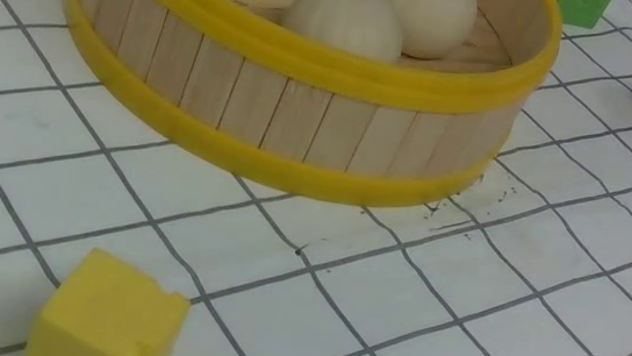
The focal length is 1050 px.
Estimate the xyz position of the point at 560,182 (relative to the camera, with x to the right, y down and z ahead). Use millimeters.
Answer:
(116, 2, 504)

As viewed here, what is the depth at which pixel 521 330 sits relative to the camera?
0.41 meters

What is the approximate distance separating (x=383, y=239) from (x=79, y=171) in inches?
4.89

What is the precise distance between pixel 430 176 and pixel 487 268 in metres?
0.04

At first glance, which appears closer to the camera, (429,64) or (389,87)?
(389,87)

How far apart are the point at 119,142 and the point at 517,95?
0.17 metres

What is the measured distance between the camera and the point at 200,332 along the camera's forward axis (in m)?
0.35

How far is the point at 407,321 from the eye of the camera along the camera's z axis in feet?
1.29

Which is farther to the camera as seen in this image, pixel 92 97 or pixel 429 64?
pixel 429 64

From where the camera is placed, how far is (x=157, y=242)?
1.234ft

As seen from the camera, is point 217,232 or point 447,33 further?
point 447,33

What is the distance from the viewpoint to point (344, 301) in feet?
1.28

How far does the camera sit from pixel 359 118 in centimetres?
40.3

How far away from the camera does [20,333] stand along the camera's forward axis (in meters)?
0.32

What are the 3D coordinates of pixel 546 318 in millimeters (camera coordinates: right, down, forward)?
(93, 56, 424)

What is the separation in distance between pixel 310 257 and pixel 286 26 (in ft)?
0.32

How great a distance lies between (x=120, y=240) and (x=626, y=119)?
1.046 ft

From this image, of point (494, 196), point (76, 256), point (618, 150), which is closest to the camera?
point (76, 256)

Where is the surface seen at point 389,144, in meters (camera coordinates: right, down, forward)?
(0.029, -0.013, 0.416)

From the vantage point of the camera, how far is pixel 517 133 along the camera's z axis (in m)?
0.53

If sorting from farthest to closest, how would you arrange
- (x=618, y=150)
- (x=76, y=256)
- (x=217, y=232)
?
(x=618, y=150), (x=217, y=232), (x=76, y=256)

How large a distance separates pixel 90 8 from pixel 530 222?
213 millimetres

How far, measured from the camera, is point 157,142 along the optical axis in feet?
1.38
